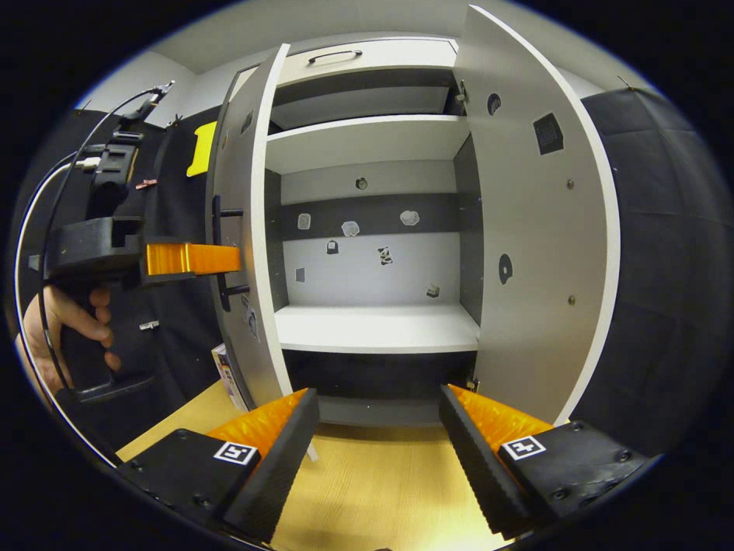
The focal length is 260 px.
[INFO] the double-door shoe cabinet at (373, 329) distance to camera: 51 centimeters.
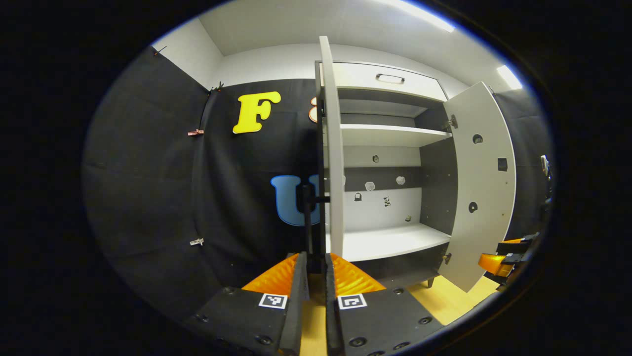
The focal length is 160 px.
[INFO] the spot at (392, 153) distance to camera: 71 centimeters.
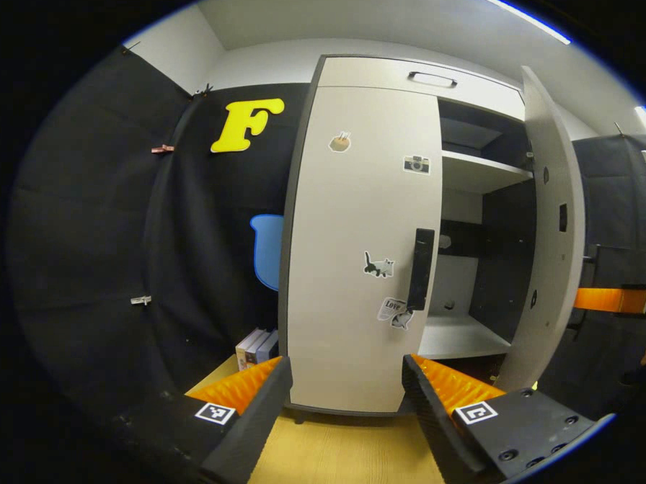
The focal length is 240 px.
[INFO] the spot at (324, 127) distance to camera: 39 centimeters.
